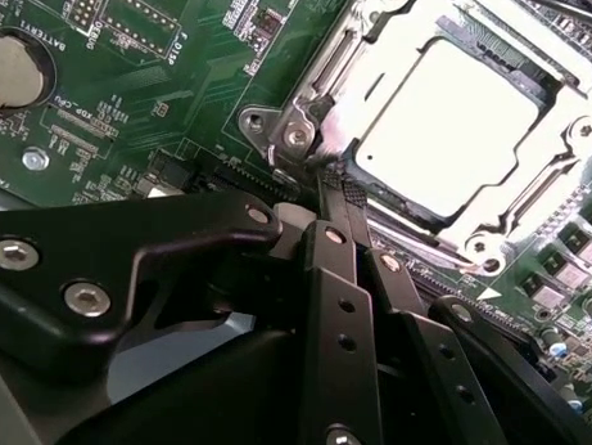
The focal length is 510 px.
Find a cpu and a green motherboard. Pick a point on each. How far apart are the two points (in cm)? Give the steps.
Cpu: at (443, 127), depth ≈ 14.4 cm
Green motherboard: at (206, 1), depth ≈ 13.6 cm
Gap in the image plane ≈ 7.4 cm
Depth gap = 14.4 − 13.6 = 0.8 cm
Straight-line distance = √(gap in the image plane² + depth gap²) = √(7.4² + 0.8²) = 7.4 cm
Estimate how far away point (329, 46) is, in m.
0.137
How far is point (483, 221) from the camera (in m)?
0.163
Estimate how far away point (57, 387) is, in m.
0.069
